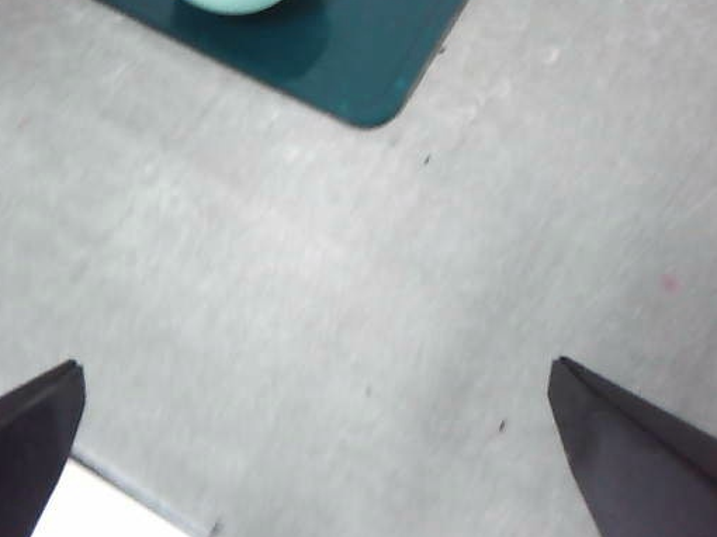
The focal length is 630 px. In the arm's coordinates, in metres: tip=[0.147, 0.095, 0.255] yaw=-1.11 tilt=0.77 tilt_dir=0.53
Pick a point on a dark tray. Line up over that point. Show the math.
Dark tray: pixel (350, 42)
Spot straight below the gripper: (342, 454)
Error right in the image ≈ 0.008 m
Error up in the image ≈ 0.263 m
Image right, in the arm's axes = (cos(yaw), sin(yaw)) = (cos(-1.11), sin(-1.11)) = (0.445, -0.896)
Image up, in the arm's axes = (-sin(yaw), cos(yaw)) = (0.896, 0.445)
Move = error right * image right + error up * image up = 0.008 * (0.445, -0.896) + 0.263 * (0.896, 0.445) = (0.239, 0.110) m
Target = tip + move = (0.147, 0.095) + (0.239, 0.110) = (0.386, 0.205) m
Length of the move = sqrt(0.239^2 + 0.110^2) = 0.263 m
Lined up already (within 0.02 m)? 0.263 >= 0.02, so no
